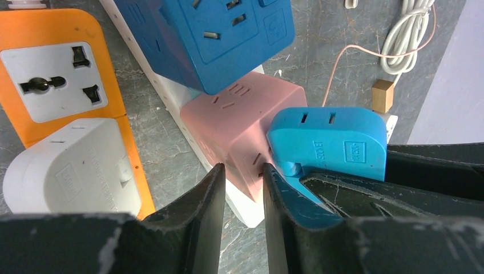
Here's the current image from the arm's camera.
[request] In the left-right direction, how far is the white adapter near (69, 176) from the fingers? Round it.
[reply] 0.07 m to the left.
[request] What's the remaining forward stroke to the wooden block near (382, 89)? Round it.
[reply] Roughly 0.23 m.
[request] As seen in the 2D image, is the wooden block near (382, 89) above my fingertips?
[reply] Yes.
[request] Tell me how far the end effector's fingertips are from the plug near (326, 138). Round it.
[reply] Roughly 0.06 m.
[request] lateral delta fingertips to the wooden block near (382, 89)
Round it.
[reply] 0.22 m to the right.
